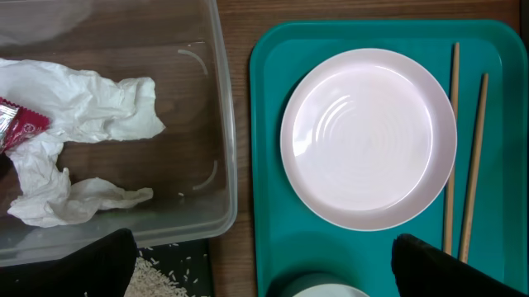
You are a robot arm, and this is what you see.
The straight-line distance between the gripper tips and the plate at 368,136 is 23.1 cm.
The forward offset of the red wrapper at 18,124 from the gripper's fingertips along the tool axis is 13.9 cm.
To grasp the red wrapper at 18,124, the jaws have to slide left.
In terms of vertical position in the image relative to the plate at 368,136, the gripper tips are further down.
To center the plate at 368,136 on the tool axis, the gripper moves 11.2 cm to the right and 4.3 cm down.
